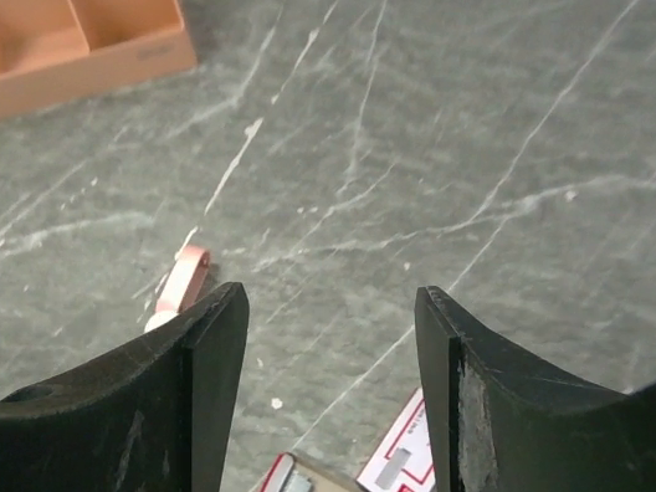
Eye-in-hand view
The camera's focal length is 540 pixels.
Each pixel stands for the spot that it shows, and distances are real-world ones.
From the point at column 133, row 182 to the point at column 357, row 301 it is 210 millimetres.
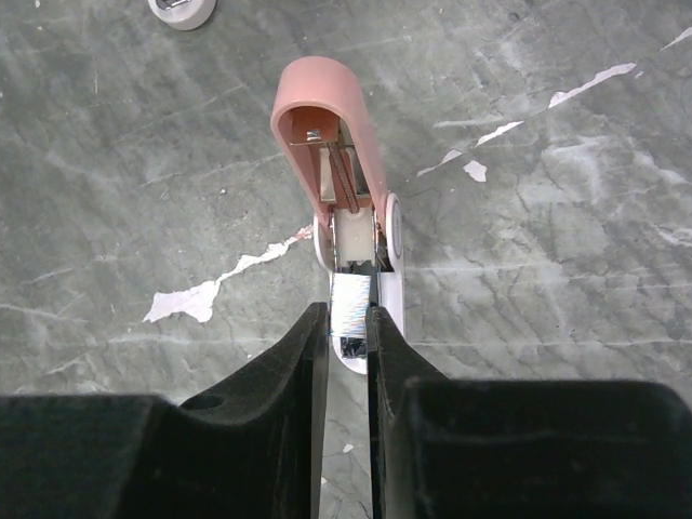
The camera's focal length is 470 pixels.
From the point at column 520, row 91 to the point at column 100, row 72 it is 177 millimetres.
